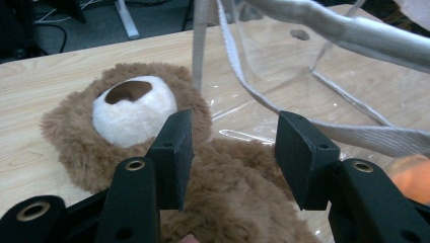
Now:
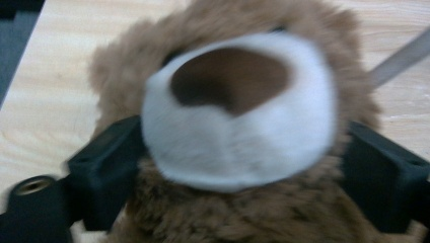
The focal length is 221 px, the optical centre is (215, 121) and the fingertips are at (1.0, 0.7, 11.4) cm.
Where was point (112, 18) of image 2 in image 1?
[50, 97]
